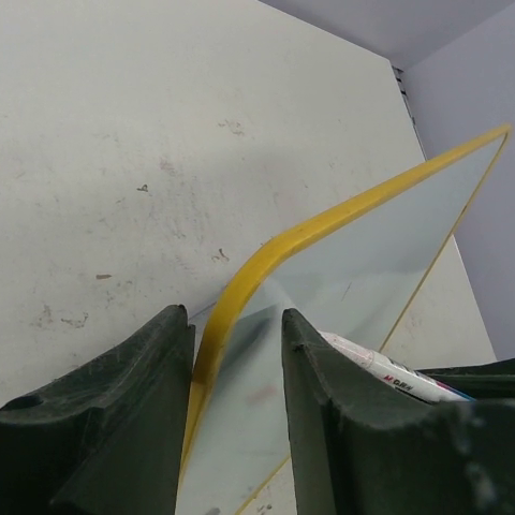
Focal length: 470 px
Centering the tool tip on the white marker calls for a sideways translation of 8.2 cm right.
